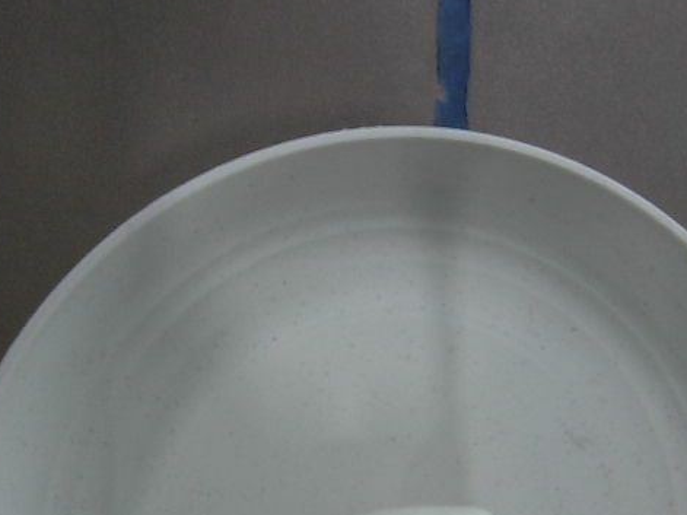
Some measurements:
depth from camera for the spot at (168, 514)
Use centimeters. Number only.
16.0
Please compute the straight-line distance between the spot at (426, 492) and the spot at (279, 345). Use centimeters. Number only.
5.2
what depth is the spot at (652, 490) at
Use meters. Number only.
0.167
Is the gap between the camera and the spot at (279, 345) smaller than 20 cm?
yes
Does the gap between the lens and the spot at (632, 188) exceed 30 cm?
no
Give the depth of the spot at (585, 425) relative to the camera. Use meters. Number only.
0.170
